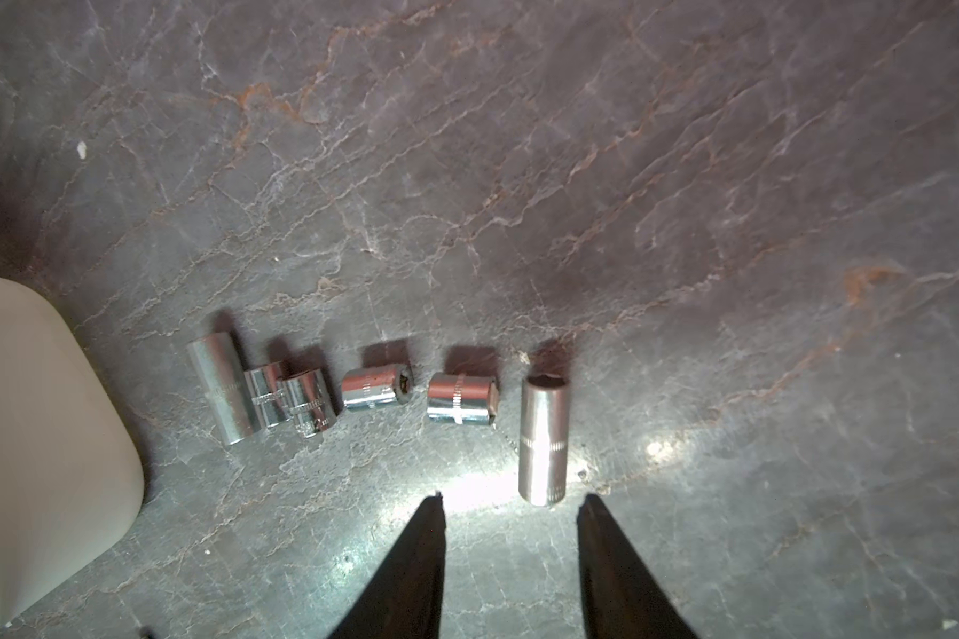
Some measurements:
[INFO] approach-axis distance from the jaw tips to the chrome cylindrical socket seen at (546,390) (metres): 0.05
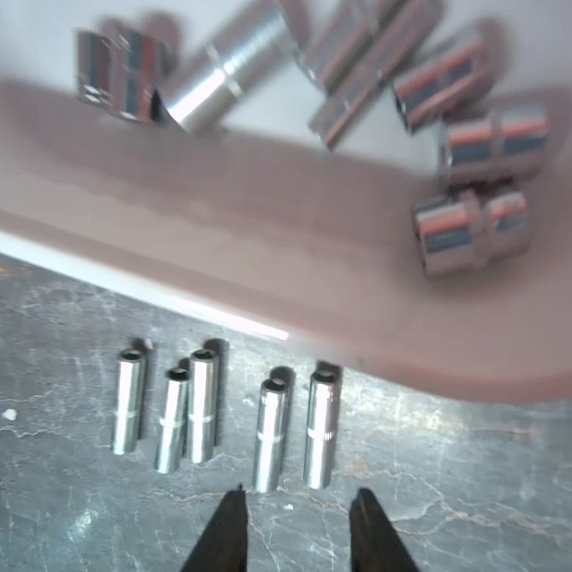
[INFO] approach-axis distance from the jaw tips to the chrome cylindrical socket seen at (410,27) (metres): 0.08
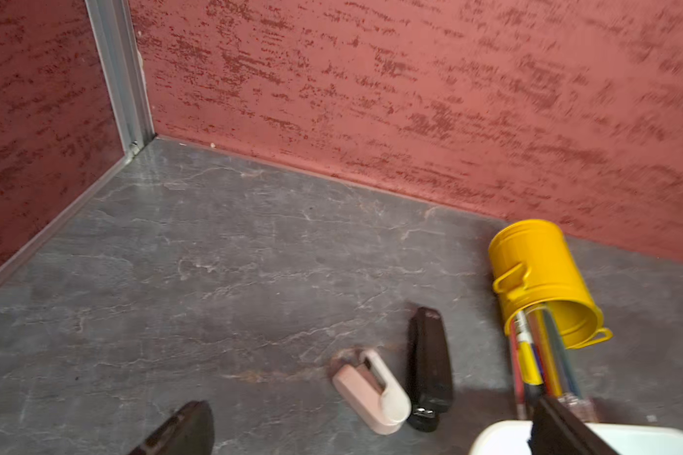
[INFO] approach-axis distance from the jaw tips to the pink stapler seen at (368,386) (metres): 0.13
